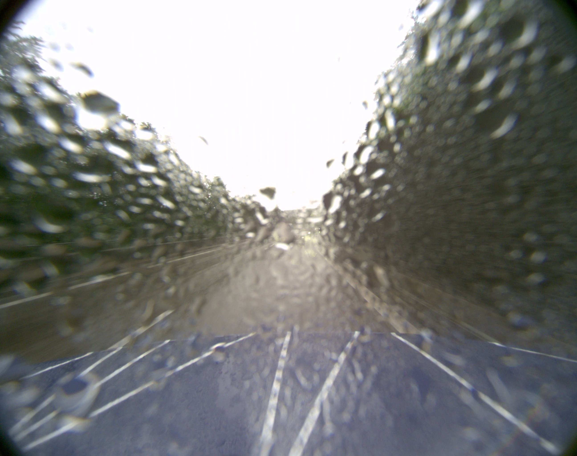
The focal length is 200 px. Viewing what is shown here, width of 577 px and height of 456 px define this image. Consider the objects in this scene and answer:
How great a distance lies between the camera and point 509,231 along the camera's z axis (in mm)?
3112

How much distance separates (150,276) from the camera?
7.90 meters

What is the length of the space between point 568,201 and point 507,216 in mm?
674

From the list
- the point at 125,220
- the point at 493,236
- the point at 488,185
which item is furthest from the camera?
the point at 125,220

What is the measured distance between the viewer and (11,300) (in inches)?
204

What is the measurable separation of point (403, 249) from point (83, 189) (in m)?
32.8

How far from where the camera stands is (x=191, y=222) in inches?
1035

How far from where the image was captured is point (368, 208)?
33.0 feet

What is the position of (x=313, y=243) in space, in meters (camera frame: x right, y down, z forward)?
(2.39, 1.37, 20.70)

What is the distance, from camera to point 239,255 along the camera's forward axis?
13322 millimetres

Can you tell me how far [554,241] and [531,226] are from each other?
14.7 inches

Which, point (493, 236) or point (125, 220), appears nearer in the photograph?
point (493, 236)

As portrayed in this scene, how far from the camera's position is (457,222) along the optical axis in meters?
4.18

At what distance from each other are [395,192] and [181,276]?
27.6 feet

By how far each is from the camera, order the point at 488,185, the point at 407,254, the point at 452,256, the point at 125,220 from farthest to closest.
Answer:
the point at 125,220 → the point at 407,254 → the point at 452,256 → the point at 488,185

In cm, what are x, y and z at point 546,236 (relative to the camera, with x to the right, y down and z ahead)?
(340, 8, 269)

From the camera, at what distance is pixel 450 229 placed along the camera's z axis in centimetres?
433

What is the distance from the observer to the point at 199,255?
44.4 feet

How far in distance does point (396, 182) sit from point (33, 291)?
11741 millimetres

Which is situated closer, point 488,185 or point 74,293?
point 488,185

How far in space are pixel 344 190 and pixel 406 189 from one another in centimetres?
1230

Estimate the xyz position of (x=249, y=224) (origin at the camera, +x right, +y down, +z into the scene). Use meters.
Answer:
(-9.89, -1.36, 49.77)

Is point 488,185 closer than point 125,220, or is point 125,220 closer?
point 488,185
